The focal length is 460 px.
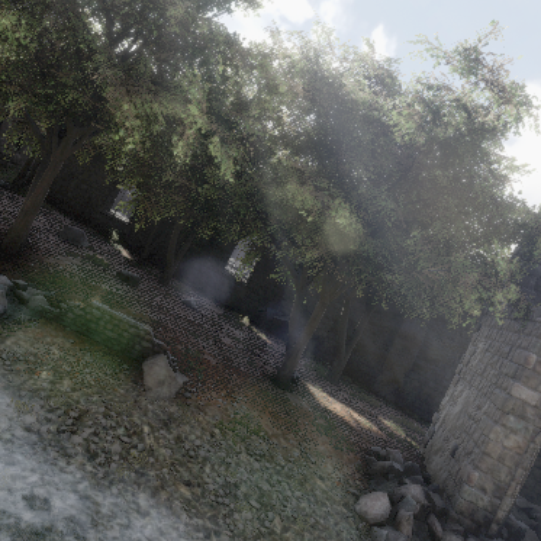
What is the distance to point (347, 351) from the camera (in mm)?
21642

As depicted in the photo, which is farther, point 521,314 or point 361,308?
point 361,308

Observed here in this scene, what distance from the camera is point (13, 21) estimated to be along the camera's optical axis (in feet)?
41.0

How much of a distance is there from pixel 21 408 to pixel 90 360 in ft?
8.64

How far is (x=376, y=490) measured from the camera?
12200 millimetres

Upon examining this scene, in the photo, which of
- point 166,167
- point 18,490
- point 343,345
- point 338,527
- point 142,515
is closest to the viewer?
point 18,490

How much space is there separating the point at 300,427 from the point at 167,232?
1504 cm

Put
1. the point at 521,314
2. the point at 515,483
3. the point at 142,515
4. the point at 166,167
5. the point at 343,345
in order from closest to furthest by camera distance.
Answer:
the point at 142,515
the point at 515,483
the point at 521,314
the point at 166,167
the point at 343,345

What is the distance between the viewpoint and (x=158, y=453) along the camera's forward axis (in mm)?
10173

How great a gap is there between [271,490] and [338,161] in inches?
350

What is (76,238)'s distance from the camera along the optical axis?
20666mm

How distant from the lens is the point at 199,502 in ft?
31.1

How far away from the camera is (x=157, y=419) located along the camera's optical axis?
1110 centimetres

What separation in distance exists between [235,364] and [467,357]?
856cm

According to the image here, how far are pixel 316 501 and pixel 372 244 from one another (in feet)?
23.4

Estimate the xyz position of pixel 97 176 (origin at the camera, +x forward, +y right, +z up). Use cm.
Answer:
(2911, -1072, 594)

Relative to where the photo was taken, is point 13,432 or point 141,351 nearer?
point 13,432

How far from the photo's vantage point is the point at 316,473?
12197 mm

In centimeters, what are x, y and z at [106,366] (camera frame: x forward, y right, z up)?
(1203, -415, -242)

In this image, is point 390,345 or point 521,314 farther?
point 390,345

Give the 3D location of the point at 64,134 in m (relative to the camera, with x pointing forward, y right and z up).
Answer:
(15.65, -6.89, 4.61)

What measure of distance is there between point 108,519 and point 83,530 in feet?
1.52

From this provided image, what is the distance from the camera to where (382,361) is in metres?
25.9
